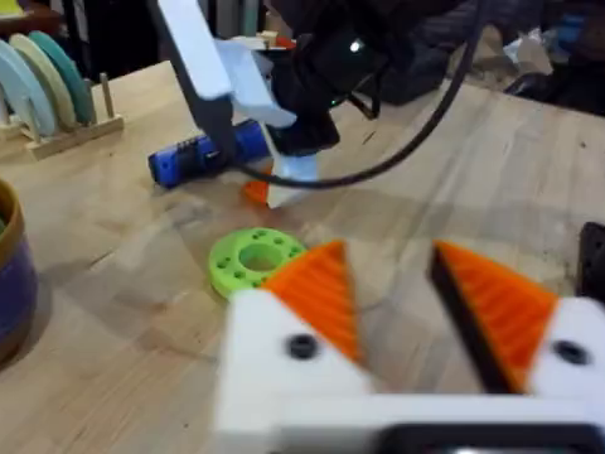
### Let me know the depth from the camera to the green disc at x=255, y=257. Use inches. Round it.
16 inches

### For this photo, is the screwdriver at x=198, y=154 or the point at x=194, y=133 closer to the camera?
The screwdriver at x=198, y=154

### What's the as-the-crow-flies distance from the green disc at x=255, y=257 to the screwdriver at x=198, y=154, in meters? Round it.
0.16 meters

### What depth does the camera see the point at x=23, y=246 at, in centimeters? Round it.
30 centimeters

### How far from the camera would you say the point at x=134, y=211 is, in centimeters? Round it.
46 centimeters

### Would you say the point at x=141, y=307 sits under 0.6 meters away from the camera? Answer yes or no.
Yes

